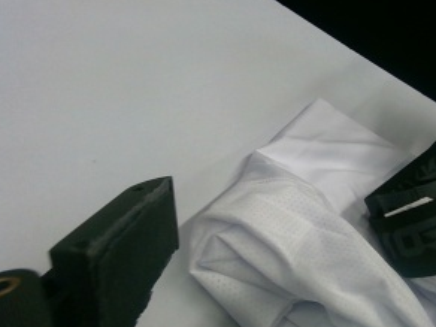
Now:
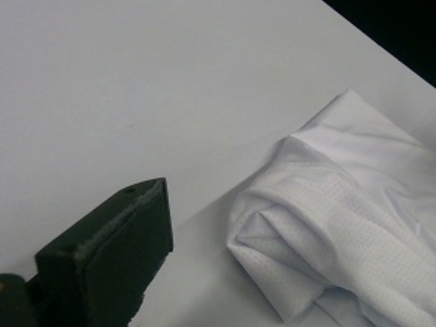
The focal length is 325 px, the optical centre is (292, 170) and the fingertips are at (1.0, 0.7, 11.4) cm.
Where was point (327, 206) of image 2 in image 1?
[284, 220]
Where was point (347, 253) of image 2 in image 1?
[306, 264]
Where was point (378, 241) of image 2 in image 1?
[336, 248]
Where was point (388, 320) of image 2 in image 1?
[358, 325]
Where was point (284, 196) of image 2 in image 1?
[238, 216]
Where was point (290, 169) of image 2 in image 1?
[247, 188]
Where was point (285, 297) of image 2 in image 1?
[252, 317]
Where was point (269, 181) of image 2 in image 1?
[225, 203]
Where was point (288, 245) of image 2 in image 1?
[249, 264]
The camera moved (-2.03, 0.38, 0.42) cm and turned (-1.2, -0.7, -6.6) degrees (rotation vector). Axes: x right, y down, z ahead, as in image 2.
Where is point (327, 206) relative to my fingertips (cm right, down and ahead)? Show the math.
In image 1: (284, 220)
Lens distortion: small
Corrected for the turn = (284, 220) rotated by (1.2, 0.7, 6.6) degrees = (283, 212)
Parallax in x = 283 − 327 = -44 px
Pixels from centre = 283 − 292 = -9 px
Depth = (focal length × move right − pixels from centre × move ahead) ÷ parallax = (325 × (-2.03) − (-9) × 0.42) ÷ (-44) = (-659.75 − (-3.78)) ÷ (-44) = -655.97 ÷ (-44) = 14.9 cm
Right of the camera = (x − centre x) × depth ÷ focal length = (327 − 292) × 14.9 ÷ 325 = 1.6 cm
Down from the camera = (y − centre y) × depth ÷ focal length = (206 − 170) × 14.9 ÷ 325 = 1.7 cm
From the fingertips = (right, down, depth) − fingertips = (1.6, 1.7, 14.9) − (1.0, 0.7, 11.4) = (0.6, 1.0, 3.5) cm
Between the fingers? no
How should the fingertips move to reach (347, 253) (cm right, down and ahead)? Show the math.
In image 1: (306, 264)
Lens distortion: small
Corrected for the turn = (306, 264) rotated by (1.2, 0.7, 6.6) degrees = (299, 258)
Parallax in x = 299 − 347 = -48 px
Pixels from centre = 299 − 292 = 7 px
Depth = (focal length × move right − pixels from centre × move ahead) ÷ parallax = (325 × (-2.03) − 7 × 0.42) ÷ (-48) = (-659.75 − 2.94) ÷ (-48) = -662.69 ÷ (-48) = 13.8 cm
Right of the camera = (x − centre x) × depth ÷ focal length = (347 − 292) × 13.8 ÷ 325 = 2.3 cm
Down from the camera = (y − centre y) × depth ÷ focal length = (253 − 170) × 13.8 ÷ 325 = 3.5 cm
From the fingertips = (right, down, depth) − fingertips = (2.3, 3.5, 13.8) − (1.0, 0.7, 11.4) = (1.3, 2.8, 2.4) cm
Between the fingers? no
